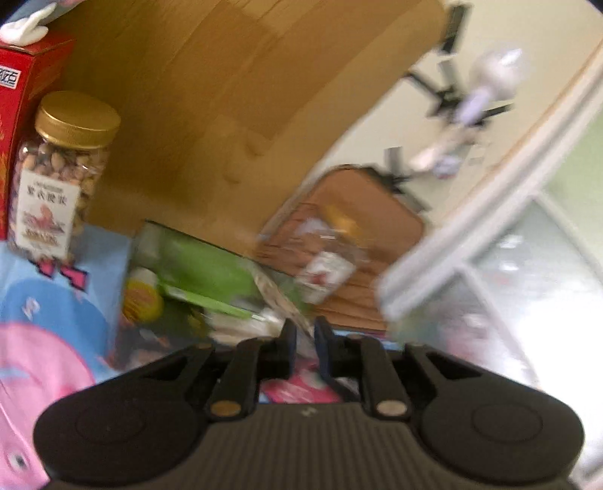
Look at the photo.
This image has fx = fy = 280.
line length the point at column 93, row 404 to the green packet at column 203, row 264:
0.254 m.
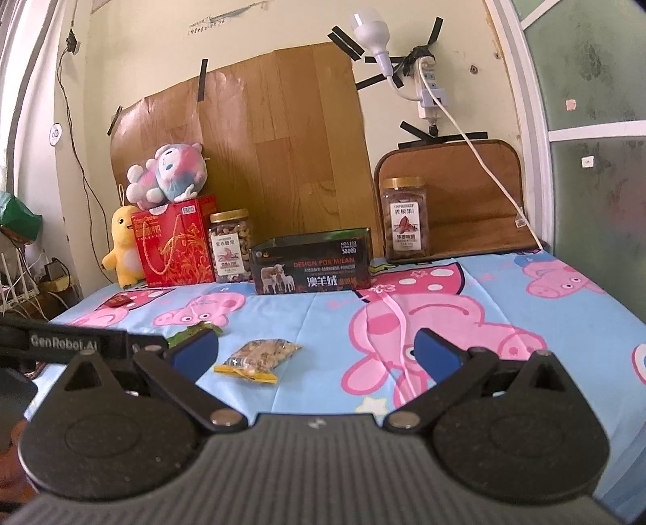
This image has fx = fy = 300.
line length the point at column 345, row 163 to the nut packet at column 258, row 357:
0.523 m.
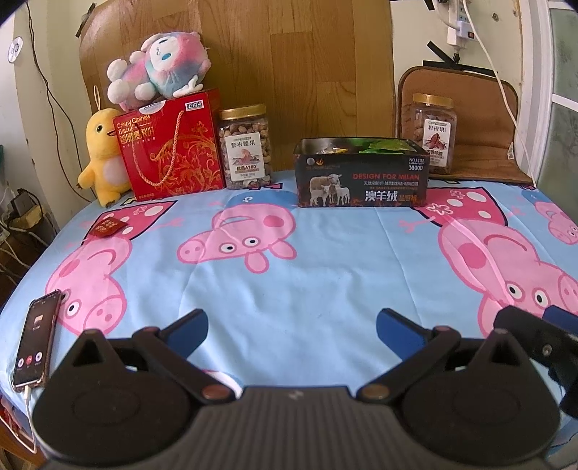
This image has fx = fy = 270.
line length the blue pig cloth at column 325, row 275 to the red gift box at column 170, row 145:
0.376 m.
